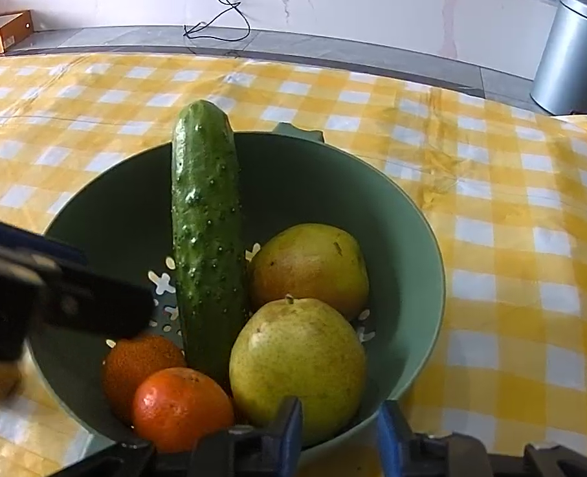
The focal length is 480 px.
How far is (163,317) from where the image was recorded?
0.29 m

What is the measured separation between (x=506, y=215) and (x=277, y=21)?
149.8 centimetres

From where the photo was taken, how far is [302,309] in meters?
0.21

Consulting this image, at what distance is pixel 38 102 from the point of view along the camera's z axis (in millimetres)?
483

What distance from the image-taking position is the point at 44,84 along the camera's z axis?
1.699 ft

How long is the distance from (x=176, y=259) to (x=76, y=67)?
43.9 centimetres

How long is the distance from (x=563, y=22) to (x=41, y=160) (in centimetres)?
142.5

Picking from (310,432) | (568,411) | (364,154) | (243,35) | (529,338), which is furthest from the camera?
(243,35)

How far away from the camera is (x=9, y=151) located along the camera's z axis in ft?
1.37

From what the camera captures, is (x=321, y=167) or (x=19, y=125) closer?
(x=321, y=167)

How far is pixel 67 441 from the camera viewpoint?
223mm

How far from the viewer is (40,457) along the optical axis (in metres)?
0.22

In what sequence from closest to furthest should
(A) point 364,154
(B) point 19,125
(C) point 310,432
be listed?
(C) point 310,432
(A) point 364,154
(B) point 19,125

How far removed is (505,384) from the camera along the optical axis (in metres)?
0.24

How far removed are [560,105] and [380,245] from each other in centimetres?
138.6

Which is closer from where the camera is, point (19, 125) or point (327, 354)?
point (327, 354)

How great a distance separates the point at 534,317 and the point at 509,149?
0.21 metres

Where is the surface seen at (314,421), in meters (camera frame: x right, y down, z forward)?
(0.008, 0.076, 0.193)

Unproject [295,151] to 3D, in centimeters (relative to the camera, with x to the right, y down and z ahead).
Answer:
(0.1, -5.1, 27.9)

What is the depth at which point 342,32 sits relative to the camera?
62.96 inches

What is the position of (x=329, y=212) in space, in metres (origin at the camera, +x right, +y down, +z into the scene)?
(0.020, -0.015, 0.279)

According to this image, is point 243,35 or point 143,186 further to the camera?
point 243,35

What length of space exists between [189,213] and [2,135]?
1.130ft
